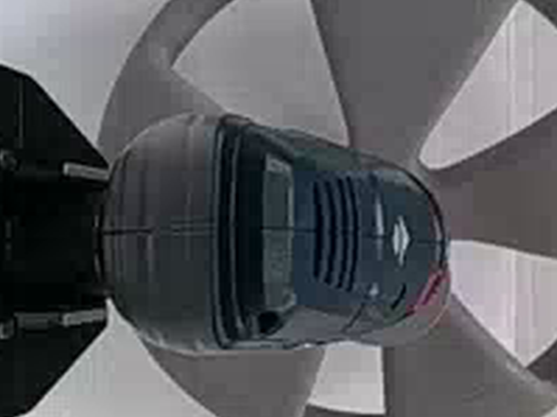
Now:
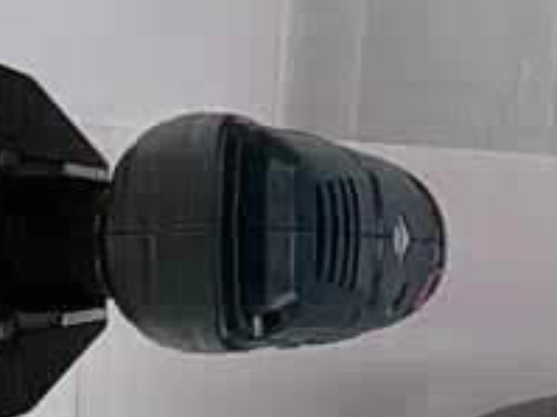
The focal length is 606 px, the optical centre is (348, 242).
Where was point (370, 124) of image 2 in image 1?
out of view
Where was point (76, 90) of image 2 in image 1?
out of view
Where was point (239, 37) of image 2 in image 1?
out of view
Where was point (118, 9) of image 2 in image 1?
out of view
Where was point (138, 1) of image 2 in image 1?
out of view
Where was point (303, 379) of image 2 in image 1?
[68, 29]
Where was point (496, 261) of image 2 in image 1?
out of view
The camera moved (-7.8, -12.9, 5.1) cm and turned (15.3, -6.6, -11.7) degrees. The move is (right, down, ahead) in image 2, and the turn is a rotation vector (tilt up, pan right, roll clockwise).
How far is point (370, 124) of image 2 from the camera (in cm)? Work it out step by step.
In image 1: out of view, so can't triangulate
Estimated depth ≈ 90.7 cm
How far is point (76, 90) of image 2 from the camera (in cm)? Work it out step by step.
In image 1: out of view, so can't triangulate
Estimated depth ≈ 34.0 cm
